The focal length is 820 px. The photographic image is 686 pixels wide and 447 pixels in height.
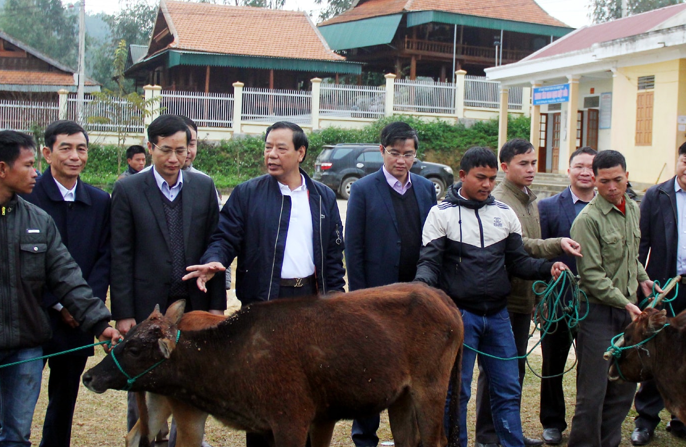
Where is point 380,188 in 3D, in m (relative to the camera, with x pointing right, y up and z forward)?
(0.26, 0.25, 5.81)

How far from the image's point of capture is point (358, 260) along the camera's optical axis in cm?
582

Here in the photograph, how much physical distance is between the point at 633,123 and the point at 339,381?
20.4m

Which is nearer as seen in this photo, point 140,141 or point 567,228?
point 567,228

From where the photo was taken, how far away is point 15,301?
426cm

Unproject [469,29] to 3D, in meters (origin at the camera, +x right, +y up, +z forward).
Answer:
(6.23, 9.50, 40.30)

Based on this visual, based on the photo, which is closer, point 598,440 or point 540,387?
point 598,440

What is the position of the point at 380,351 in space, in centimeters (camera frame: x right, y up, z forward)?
(20, -70, 447)

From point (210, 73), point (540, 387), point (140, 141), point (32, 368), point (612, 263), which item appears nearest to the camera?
point (32, 368)

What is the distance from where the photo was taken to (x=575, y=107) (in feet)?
85.5

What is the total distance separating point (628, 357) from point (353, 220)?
6.85 ft

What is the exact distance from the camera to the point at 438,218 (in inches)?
210

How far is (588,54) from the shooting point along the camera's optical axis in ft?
78.4

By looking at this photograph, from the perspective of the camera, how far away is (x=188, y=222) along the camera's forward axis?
5.14m

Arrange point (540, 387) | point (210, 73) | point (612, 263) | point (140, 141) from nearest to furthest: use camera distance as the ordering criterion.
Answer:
point (612, 263), point (540, 387), point (140, 141), point (210, 73)

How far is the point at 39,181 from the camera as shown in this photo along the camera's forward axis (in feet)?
16.9

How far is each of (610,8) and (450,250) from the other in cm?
4971

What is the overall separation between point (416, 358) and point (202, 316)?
50.8 inches

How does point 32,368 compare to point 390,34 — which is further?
point 390,34

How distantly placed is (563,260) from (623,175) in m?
0.98

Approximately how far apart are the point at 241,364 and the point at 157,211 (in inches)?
47.3

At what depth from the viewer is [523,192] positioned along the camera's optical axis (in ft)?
19.4

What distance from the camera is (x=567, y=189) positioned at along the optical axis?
6.27 meters
